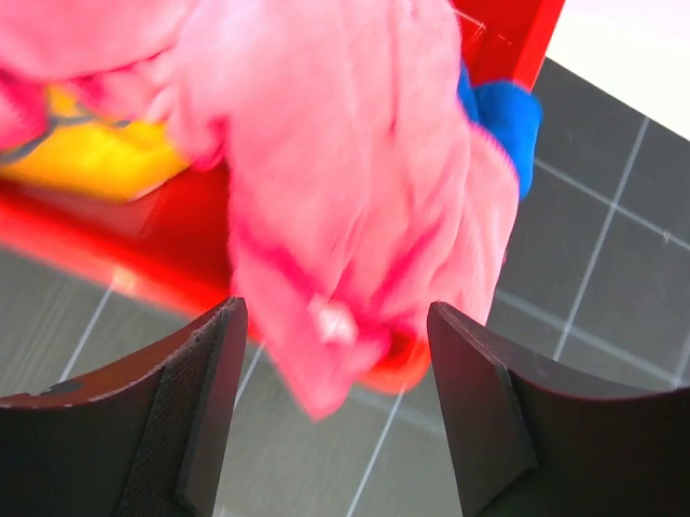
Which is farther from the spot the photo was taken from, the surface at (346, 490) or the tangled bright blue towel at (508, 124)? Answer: the surface at (346, 490)
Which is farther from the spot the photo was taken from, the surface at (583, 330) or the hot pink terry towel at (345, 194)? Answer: the surface at (583, 330)
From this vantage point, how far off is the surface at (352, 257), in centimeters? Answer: approx. 22.7 cm
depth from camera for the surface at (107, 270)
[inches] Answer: approx. 8.0 in
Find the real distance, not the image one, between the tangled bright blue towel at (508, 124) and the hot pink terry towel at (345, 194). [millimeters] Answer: approx. 103 mm
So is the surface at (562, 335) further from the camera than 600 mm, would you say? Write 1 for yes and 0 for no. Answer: 0
